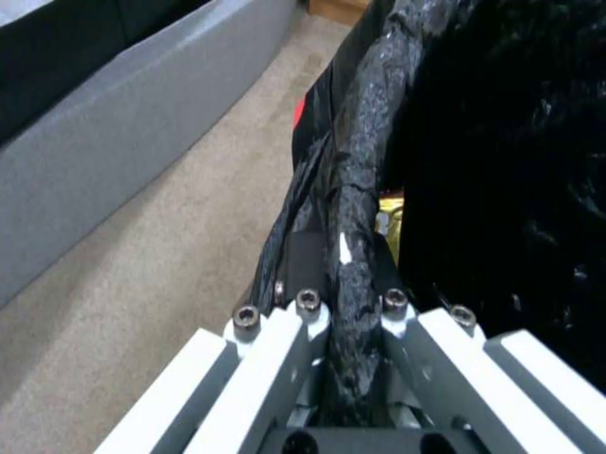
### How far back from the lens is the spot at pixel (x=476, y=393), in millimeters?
65

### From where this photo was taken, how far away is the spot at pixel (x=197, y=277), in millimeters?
511

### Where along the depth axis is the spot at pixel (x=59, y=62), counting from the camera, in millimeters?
398

